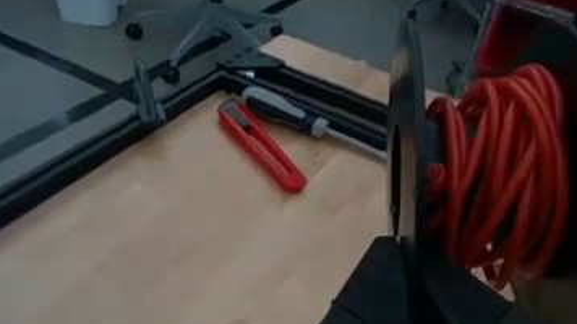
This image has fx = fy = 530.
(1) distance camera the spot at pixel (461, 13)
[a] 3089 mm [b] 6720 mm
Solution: a
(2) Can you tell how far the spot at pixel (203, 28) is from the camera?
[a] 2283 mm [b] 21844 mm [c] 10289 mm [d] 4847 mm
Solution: a
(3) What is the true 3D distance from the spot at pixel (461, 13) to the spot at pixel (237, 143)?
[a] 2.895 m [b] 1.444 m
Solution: a
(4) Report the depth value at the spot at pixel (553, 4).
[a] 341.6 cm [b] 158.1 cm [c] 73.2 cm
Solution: b
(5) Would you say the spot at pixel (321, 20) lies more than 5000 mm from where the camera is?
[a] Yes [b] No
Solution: b
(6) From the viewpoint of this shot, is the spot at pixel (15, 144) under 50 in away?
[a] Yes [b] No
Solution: b
